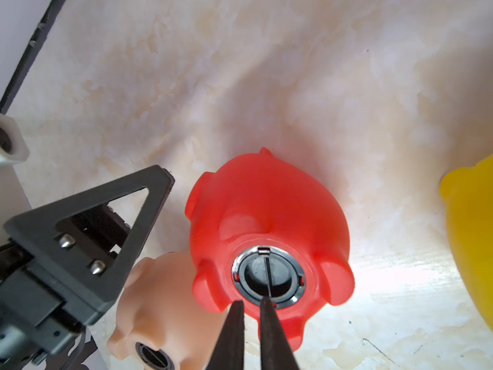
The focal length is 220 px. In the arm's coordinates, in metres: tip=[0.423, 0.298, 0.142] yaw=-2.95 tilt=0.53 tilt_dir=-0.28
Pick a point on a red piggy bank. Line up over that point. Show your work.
Red piggy bank: at (270, 238)
Going straight down, the gripper lands at: (280, 270)
Offset right in the picture ≈ -0.003 m
Offset up in the picture ≈ 0.020 m
Picture right, in the arm's axes = (cos(yaw), sin(yaw)) = (cos(-2.95), sin(-2.95)) = (-0.982, -0.190)
Picture up, in the arm's axes = (-sin(yaw), cos(yaw)) = (0.190, -0.982)
Move = offset right · picture right + offset up · picture up = -0.003 · (-0.982, -0.190) + 0.020 · (0.190, -0.982) = (0.007, -0.019) m
Target = tip + move = (0.423, 0.298) + (0.007, -0.019) = (0.430, 0.279) m
Distance to move = √(0.007² + (-0.019)²) = 0.02025 m
Already lined up (within 0.02 m)? 0.02025 ≥ 0.02, so no
